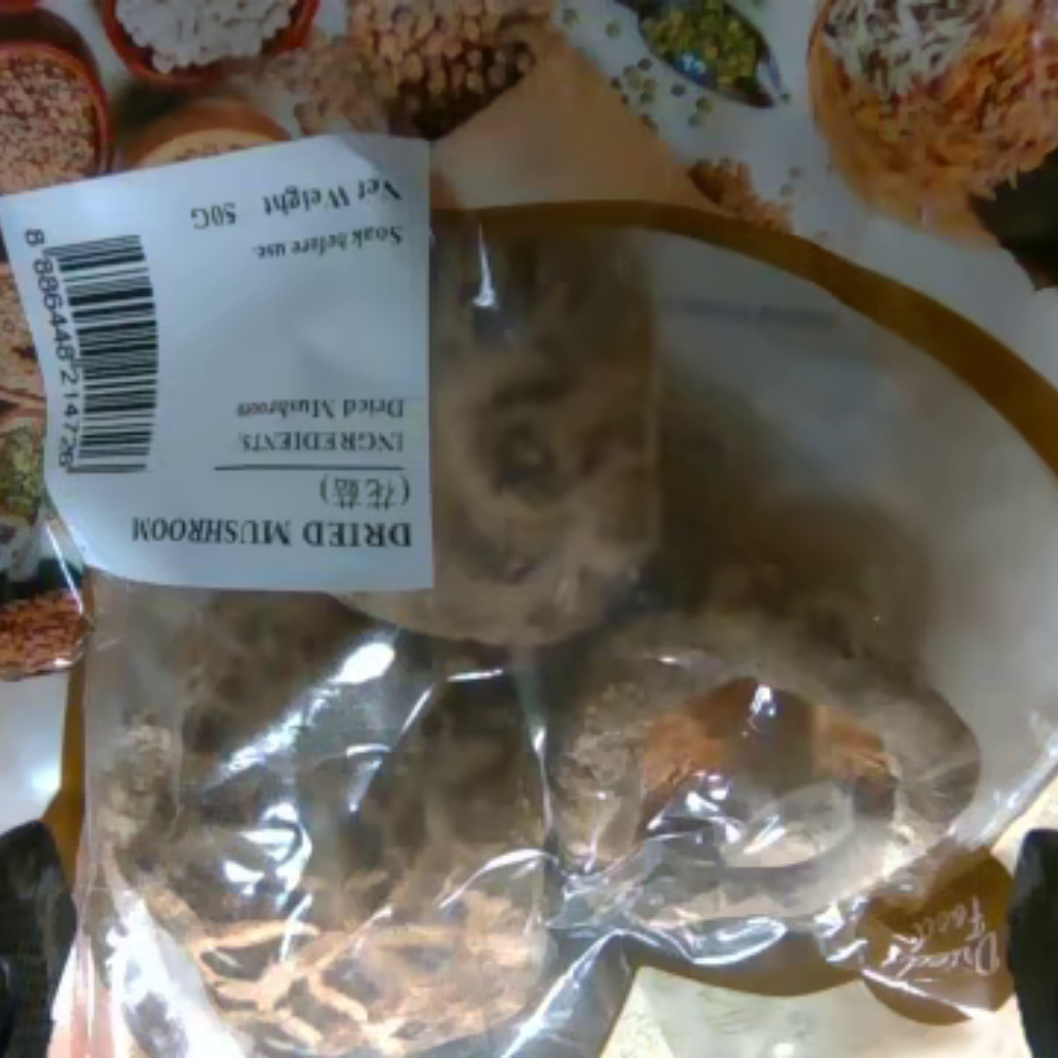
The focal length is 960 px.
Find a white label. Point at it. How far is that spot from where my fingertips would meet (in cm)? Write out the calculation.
Where the fingertips would meet: pixel (539, 877), depth ≈ 9.5 cm
White label: pixel (218, 274), depth ≈ 9.0 cm
Forward = object depth − fingertip depth = 9.0 − 9.5 = -0.5 cm
Right of the fingertips ≈ -3.0 cm
Down from the fingertips ≈ -5.9 cm
Distance = √(forward² + right² + down²) = √((-0.5)² + (-3.0)² + (-5.9)²) = 6.6 cm
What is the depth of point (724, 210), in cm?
8.7
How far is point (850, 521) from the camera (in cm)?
9.4
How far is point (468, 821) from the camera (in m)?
0.10
